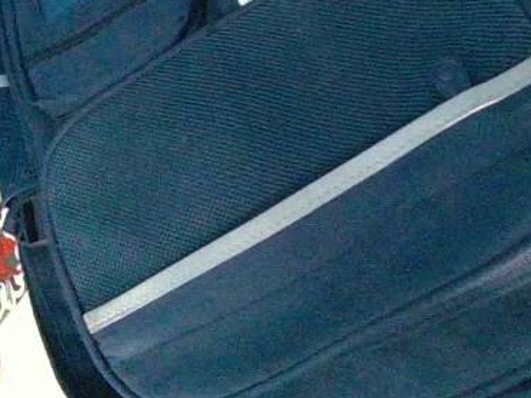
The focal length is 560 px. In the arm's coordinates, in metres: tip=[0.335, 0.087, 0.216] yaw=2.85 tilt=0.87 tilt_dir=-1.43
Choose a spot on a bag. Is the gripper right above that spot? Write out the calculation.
Bag: pixel (339, 107)
Where the gripper would land: (427, 323)
Gap right in the picture ≈ -0.031 m
Gap up in the picture ≈ 0.088 m
Picture right, in the arm's axes = (cos(yaw), sin(yaw)) = (cos(2.85), sin(2.85)) = (-0.958, 0.287)
Picture up, in the arm's axes = (-sin(yaw), cos(yaw)) = (-0.287, -0.958)
Move = gap right × picture right + gap up × picture up = -0.031 × (-0.958, 0.287) + 0.088 × (-0.287, -0.958) = (0.004, -0.093) m
Goal = tip + move = (0.335, 0.087) + (0.004, -0.093) = (0.339, -0.006) m
Distance to move = √(0.004² + (-0.093)²) = 0.093 m
Lined up (within 0.02 m)? 0.093 ≥ 0.02, so no
